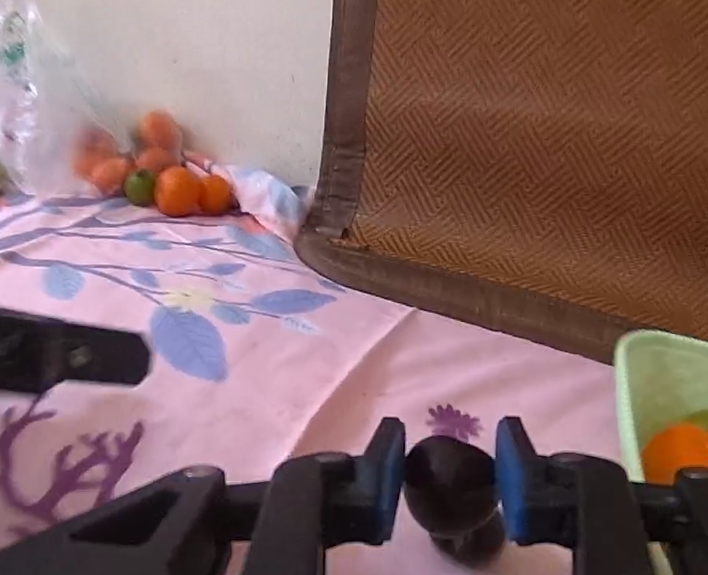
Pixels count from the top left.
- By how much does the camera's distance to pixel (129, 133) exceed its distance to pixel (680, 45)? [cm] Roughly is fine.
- Close to 18 cm.
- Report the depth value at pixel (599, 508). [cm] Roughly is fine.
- Roughly 8 cm from the viewpoint.
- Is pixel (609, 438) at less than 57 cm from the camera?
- Yes.
